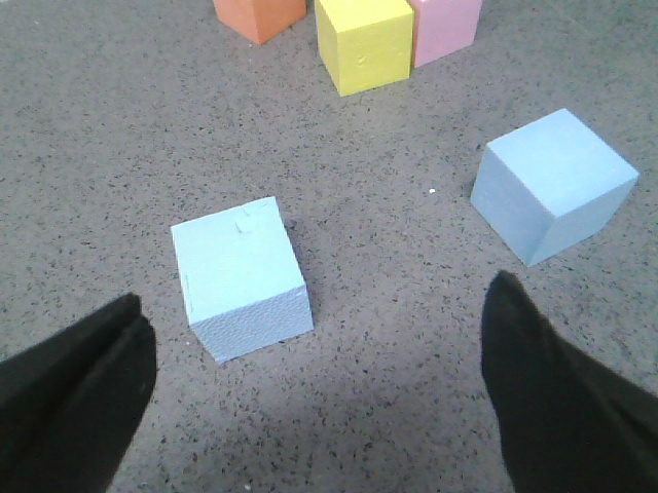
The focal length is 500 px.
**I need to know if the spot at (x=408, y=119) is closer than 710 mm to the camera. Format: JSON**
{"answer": true}

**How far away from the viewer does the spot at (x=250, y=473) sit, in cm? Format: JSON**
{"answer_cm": 26.1}

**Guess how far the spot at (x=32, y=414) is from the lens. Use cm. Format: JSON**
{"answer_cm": 6.5}

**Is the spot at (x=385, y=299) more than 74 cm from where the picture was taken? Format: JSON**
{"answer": false}

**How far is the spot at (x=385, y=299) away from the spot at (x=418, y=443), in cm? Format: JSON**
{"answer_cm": 8.2}

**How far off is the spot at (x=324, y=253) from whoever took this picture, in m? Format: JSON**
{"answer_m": 0.329}

